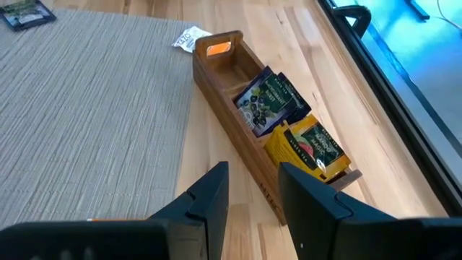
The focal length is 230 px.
**How far is the narrow wooden tray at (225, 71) in front of your fingers, counting only the direction they point, in metres? Number only.**
0.271

**Identify whether the narrow wooden tray is left or right of the gripper in the image.**
left

**How much should the hand move up or down, in its own frame, to line up with the narrow wooden tray, in metres? Number only. Use signs: + is down.**
-0.015

